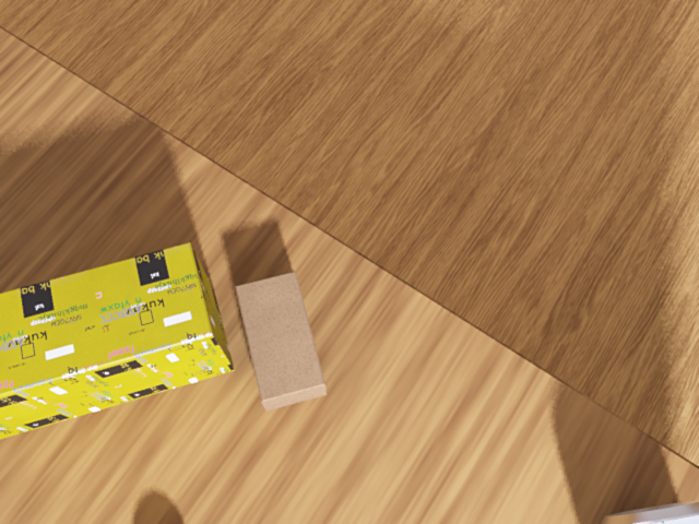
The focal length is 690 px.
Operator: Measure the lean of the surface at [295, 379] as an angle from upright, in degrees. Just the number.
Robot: 90
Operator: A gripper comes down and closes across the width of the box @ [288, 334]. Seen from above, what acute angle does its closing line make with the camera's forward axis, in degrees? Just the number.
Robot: 75
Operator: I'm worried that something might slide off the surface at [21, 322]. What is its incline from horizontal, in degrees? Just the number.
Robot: 0
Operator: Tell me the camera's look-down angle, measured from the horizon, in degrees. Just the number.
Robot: 69
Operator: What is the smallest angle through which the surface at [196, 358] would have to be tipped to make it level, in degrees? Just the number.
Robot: 90
